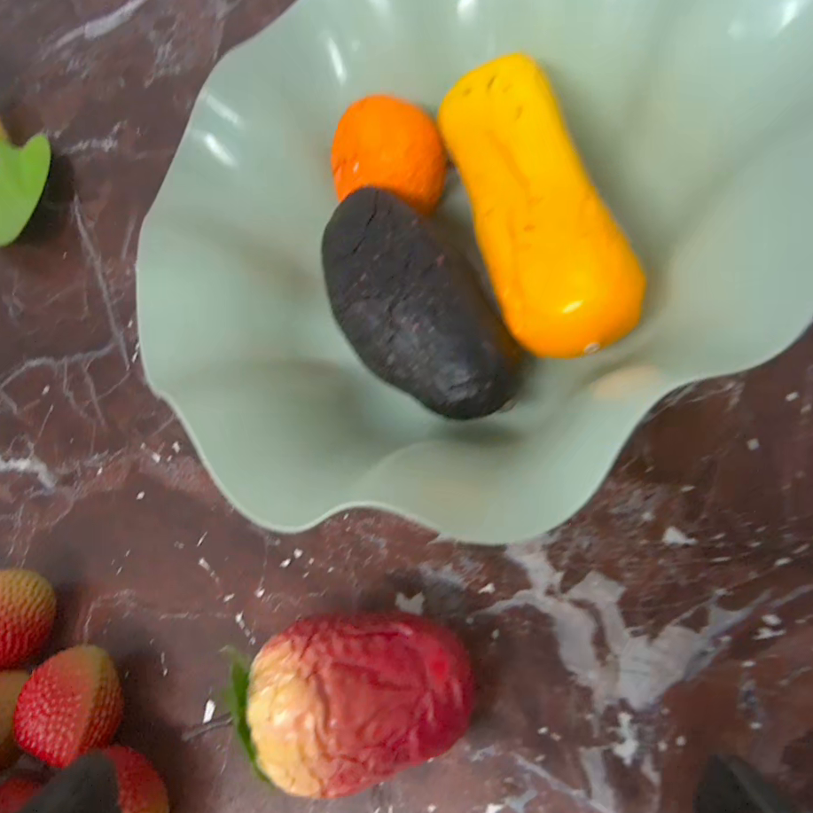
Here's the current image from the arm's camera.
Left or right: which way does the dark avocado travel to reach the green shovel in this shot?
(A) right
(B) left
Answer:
B
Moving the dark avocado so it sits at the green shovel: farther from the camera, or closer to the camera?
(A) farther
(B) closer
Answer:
A
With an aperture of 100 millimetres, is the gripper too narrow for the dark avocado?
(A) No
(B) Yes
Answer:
A
